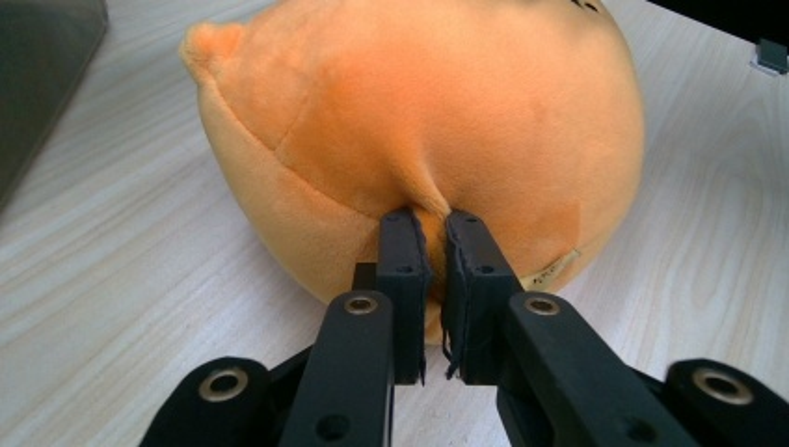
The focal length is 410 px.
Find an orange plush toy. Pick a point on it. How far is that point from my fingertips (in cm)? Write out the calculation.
Where the fingertips would meet: at (429, 250), depth ~ 11.4 cm
Orange plush toy: at (482, 110), depth ~ 10.5 cm
Ahead = object depth - fingertip depth = 10.5 - 11.4 = -0.9 cm
Right of the fingertips ~ 1.3 cm
Down from the fingertips ~ -3.7 cm
Straight-line distance = sqrt(ahead**2 + right**2 + down**2) = sqrt((-0.9)**2 + 1.3**2 + (-3.7)**2) = 4.0 cm
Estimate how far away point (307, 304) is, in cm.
14.9
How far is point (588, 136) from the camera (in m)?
0.11
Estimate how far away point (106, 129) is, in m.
0.19
